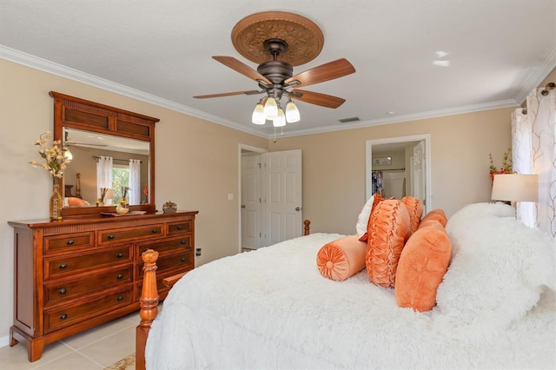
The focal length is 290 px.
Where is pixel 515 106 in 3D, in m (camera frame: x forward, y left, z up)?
(3.73, -3.08, 1.02)

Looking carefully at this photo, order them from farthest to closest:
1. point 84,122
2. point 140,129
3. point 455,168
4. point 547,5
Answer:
point 455,168, point 140,129, point 84,122, point 547,5

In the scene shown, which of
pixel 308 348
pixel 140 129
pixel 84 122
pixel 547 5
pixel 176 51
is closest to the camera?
pixel 308 348

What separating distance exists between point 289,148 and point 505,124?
10.8 ft

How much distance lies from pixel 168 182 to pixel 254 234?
251cm

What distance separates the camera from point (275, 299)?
134 cm

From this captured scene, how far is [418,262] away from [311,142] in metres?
4.24

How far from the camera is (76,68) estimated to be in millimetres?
2713

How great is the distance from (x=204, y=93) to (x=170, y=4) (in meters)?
1.60

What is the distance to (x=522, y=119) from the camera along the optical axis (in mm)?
3156

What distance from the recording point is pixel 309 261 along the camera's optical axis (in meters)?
1.95

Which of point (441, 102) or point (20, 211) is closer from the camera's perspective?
point (20, 211)

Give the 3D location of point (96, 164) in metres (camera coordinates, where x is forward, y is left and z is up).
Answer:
(2.95, 1.85, 0.21)

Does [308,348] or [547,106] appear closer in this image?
[308,348]

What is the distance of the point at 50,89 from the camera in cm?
267

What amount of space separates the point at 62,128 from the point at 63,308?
160cm

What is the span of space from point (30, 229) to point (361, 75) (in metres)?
3.16

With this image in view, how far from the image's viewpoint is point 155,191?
139 inches

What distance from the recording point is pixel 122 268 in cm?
274

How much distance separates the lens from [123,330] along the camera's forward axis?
2621mm

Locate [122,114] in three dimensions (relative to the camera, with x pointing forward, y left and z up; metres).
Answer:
(3.20, 1.72, 0.79)

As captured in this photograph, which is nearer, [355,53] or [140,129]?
[355,53]

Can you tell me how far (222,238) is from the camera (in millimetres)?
4551
